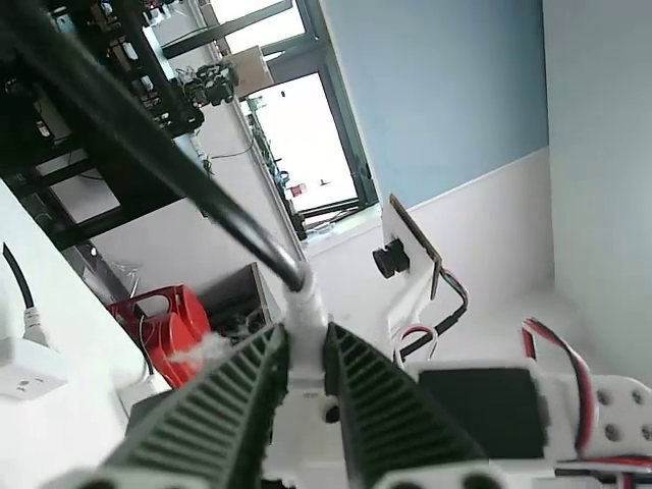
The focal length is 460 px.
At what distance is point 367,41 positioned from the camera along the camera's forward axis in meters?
1.92

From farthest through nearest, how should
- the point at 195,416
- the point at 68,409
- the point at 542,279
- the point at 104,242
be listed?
the point at 542,279, the point at 104,242, the point at 68,409, the point at 195,416

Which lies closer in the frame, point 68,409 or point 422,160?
point 68,409

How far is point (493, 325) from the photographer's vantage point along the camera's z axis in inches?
110.96

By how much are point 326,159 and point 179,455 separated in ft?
7.23

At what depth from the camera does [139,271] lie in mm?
2134

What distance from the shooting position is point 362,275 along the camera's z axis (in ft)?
8.07

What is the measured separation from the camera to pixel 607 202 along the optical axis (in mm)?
2208

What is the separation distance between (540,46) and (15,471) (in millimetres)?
2465

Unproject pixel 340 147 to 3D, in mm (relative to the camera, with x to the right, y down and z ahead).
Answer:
(65, -477, 2217)

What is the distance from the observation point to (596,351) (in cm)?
274.0

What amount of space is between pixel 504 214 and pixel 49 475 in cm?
253.6

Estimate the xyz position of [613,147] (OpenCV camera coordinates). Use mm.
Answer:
(1272, -438, 2046)

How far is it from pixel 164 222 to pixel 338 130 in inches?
35.31

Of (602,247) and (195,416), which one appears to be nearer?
(195,416)

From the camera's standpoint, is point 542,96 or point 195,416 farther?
point 542,96

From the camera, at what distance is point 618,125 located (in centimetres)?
197.4

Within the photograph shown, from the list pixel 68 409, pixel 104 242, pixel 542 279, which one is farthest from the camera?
pixel 542 279

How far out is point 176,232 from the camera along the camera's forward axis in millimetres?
2099

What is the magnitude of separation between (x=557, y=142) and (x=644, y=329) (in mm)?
1036

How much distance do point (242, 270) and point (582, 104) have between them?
177.4 cm

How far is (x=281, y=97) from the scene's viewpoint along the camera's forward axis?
2057 millimetres

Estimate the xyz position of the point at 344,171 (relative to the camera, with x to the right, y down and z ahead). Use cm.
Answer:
(8.7, -37.0, 228.3)
